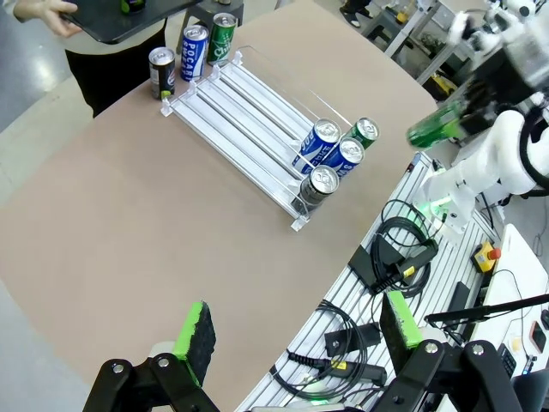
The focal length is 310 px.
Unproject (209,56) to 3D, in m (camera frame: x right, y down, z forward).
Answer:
(-0.150, -0.357, 0.655)

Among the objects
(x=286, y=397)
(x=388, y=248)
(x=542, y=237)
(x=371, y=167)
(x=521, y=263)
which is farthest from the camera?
(x=542, y=237)

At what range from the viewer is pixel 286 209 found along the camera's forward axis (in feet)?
2.015

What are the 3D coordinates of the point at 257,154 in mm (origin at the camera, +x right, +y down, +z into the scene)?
(-34, -112, 634)

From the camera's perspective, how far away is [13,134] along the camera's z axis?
4.229 feet

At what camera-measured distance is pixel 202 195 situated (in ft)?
1.906

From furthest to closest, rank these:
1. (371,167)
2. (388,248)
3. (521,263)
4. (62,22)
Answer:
(521,263) > (388,248) > (371,167) > (62,22)

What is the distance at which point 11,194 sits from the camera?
3.948 ft

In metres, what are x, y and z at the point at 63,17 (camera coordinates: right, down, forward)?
(-0.422, -0.383, 0.429)

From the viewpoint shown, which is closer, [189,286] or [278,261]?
[189,286]

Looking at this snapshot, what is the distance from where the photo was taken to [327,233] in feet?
2.066

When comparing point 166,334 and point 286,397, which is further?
point 286,397

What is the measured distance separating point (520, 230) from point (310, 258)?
269.3 cm

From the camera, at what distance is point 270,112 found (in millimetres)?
681

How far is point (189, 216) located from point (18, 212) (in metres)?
0.356

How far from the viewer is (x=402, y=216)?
2.911ft

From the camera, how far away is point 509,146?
0.606 meters

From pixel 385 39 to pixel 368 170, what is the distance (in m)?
2.232

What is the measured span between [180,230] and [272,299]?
20.9cm

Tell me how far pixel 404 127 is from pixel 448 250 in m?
0.422

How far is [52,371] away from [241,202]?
1.290 meters

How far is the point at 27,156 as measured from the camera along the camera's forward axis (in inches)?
50.61

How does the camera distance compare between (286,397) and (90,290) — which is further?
(286,397)
